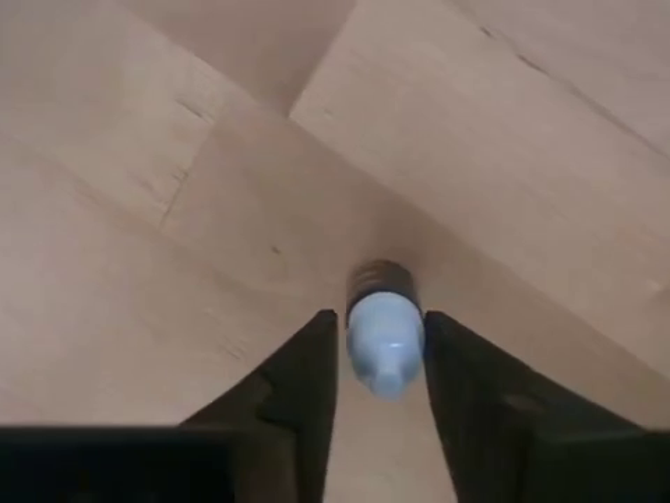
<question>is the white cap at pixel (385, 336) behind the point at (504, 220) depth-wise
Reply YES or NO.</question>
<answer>NO</answer>
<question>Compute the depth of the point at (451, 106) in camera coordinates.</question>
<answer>The point at (451, 106) sits about 11.7 centimeters away.</answer>
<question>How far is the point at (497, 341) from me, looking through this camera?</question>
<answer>Close to 8.1 centimeters.</answer>
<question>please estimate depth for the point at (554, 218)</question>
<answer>12.2 centimeters, roughly.</answer>
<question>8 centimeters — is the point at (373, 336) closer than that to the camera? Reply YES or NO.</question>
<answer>NO</answer>
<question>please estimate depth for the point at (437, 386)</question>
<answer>I'd estimate 10.3 centimeters.</answer>
